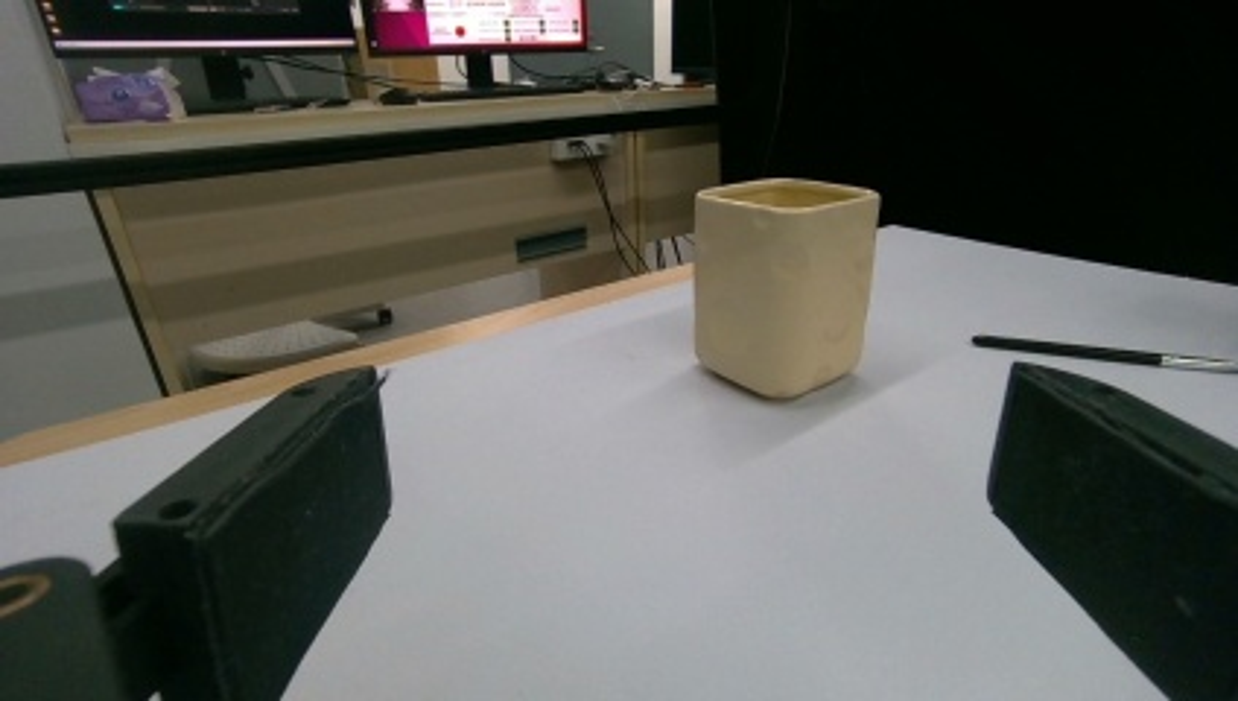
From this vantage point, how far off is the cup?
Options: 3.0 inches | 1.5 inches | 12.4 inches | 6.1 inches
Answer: 12.4 inches
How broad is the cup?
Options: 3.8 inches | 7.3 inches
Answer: 3.8 inches
